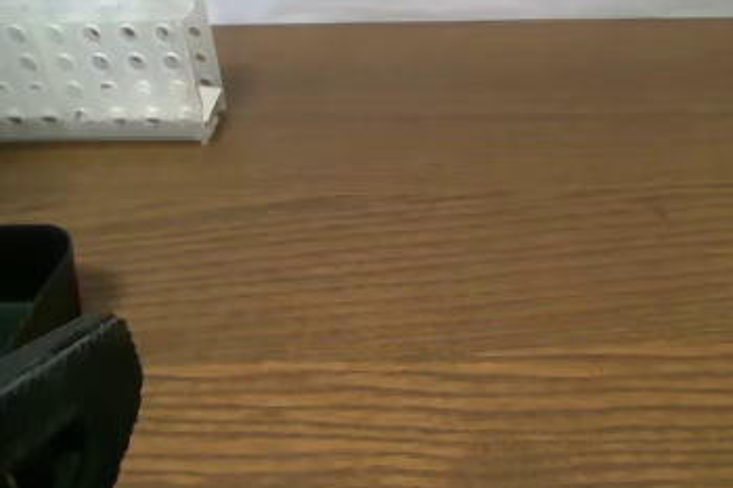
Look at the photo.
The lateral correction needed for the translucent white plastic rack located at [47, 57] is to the left.
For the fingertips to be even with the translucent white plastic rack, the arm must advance 295 millimeters.
